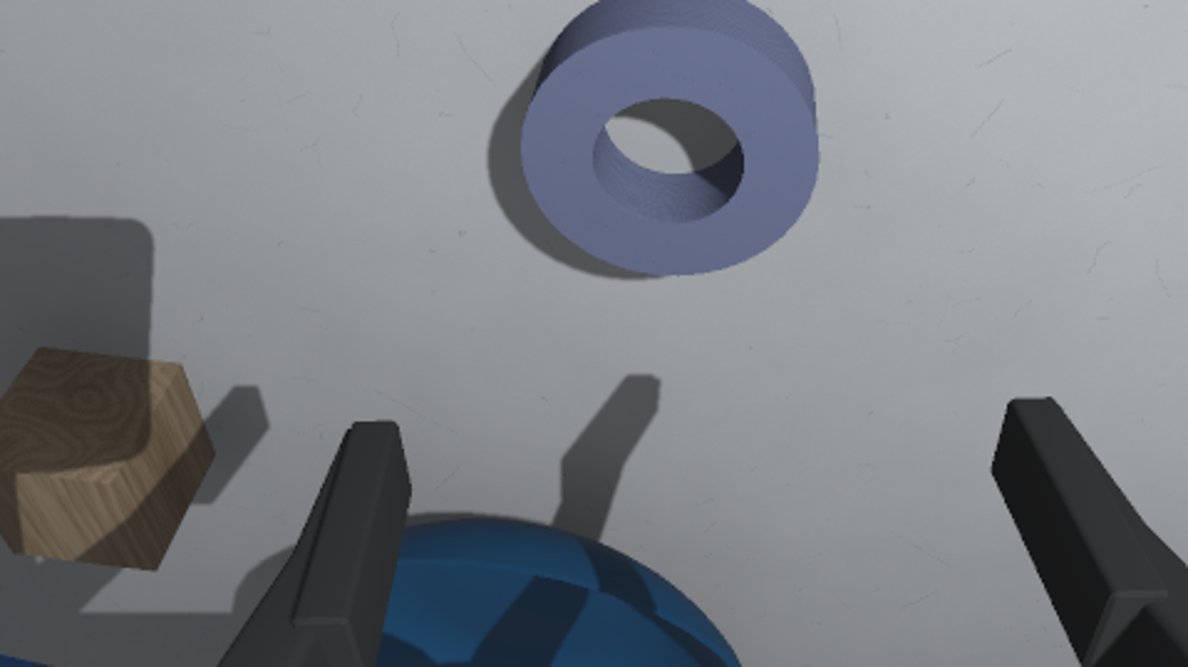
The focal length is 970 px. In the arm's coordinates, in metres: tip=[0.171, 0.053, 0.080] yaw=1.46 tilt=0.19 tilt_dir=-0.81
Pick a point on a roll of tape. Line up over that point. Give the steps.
Roll of tape: pixel (690, 63)
Spot straight below the gripper: (720, 102)
Gap right in the picture ≈ -0.006 m
Gap up in the picture ≈ 0.008 m
Picture right, in the arm's axes = (cos(yaw), sin(yaw)) = (cos(1.46), sin(1.46)) = (0.111, 0.994)
Picture up, in the arm's axes = (-sin(yaw), cos(yaw)) = (-0.994, 0.111)
Move = gap right × picture right + gap up × picture up = -0.006 × (0.111, 0.994) + 0.008 × (-0.994, 0.111) = (-0.009, -0.005) m
Target = tip + move = (0.171, 0.053) + (-0.009, -0.005) = (0.162, 0.048) m
Length of the move = √((-0.009)² + (-0.005)²) = 0.010 m
Lined up before moving (within 0.02 m)? 0.010 < 0.02, so yes
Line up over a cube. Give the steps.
Cube: pixel (90, 457)
Spot straight below the gripper: (720, 102)
Gap right in the picture ≈ -0.170 m
Gap up in the picture ≈ -0.109 m
Picture right, in the arm's axes = (cos(yaw), sin(yaw)) = (cos(1.46), sin(1.46)) = (0.111, 0.994)
Picture up, in the arm's axes = (-sin(yaw), cos(yaw)) = (-0.994, 0.111)
Move = gap right × picture right + gap up × picture up = -0.170 × (0.111, 0.994) + (-0.109) × (-0.994, 0.111) = (0.089, -0.181) m
Target = tip + move = (0.171, 0.053) + (0.089, -0.181) = (0.260, -0.128) m
Length of the move = √(0.089² + (-0.181)²) = 0.202 m
Lined up before moving (within 0.02 m)? 0.202 ≥ 0.02, so no
